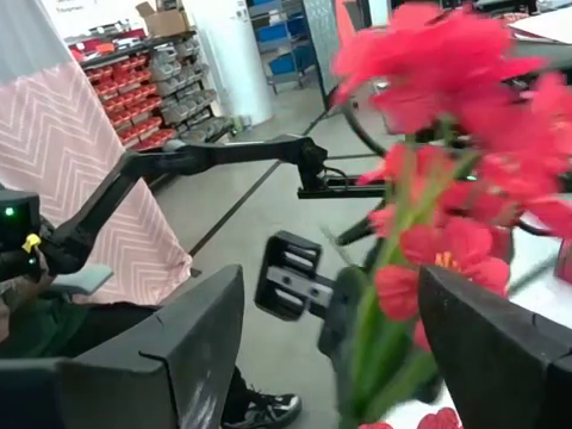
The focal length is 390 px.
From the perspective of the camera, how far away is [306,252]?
0.263m

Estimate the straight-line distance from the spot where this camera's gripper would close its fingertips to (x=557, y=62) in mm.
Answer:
1031

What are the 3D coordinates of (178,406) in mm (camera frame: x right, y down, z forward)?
(-17, 31, 62)

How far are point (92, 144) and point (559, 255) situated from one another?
6.639 feet

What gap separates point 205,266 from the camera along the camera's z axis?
2395mm

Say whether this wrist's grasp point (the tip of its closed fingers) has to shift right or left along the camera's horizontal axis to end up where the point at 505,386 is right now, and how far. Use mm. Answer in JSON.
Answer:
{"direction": "right", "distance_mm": 25}

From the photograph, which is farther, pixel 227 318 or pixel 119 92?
pixel 119 92

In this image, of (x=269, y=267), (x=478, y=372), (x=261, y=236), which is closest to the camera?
(x=478, y=372)

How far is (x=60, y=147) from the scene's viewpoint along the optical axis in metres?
1.776

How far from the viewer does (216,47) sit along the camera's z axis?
4463 mm

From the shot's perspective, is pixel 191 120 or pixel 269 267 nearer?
pixel 269 267

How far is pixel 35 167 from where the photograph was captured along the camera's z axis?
164.6 cm

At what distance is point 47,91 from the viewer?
5.673ft

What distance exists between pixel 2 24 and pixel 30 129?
409 millimetres

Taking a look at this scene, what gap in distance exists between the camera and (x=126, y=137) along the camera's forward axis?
3587 millimetres

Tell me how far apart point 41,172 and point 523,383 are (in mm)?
1957

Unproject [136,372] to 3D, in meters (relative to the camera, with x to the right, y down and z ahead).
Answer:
(-0.019, 0.020, 0.049)

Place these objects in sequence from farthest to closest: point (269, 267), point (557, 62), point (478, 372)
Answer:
point (557, 62) → point (269, 267) → point (478, 372)

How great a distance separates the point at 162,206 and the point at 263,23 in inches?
128.02

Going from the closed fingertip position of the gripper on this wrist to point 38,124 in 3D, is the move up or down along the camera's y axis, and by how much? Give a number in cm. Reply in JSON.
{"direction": "up", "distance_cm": 40.5}

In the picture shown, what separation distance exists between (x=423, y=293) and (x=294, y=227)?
2.438 metres

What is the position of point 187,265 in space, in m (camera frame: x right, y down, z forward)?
(-0.606, 0.314, 2.406)

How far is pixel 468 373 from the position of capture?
0.079 metres

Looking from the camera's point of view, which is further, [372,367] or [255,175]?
[255,175]

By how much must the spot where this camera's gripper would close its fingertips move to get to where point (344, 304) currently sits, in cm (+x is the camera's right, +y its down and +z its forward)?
(2.3, 3.8, 13.4)

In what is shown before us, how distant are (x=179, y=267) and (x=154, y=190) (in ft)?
5.439

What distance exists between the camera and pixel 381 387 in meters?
0.151
